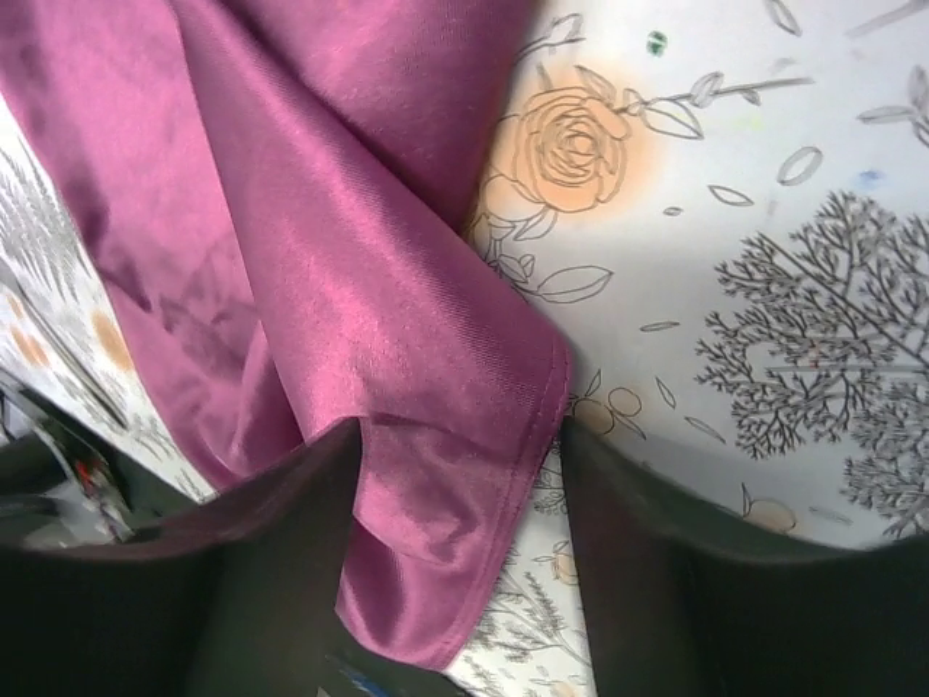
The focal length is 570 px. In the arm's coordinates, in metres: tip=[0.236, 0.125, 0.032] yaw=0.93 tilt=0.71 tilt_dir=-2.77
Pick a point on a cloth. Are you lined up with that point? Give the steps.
Cloth: pixel (295, 148)
Spot straight below the gripper: (459, 428)
Gap right in the image ≈ -0.039 m
Gap up in the image ≈ 0.068 m
Image right, in the arm's axes = (cos(yaw), sin(yaw)) = (cos(0.93), sin(0.93)) = (0.598, 0.802)
Image up, in the arm's axes = (-sin(yaw), cos(yaw)) = (-0.802, 0.598)
Move = gap right × image right + gap up × image up = -0.039 × (0.598, 0.802) + 0.068 × (-0.802, 0.598) = (-0.078, 0.009) m
Target = tip + move = (0.236, 0.125) + (-0.078, 0.009) = (0.158, 0.134) m
Length of the move = √((-0.078)² + 0.009²) = 0.079 m
Lined up (within 0.02 m)? 0.079 ≥ 0.02, so no
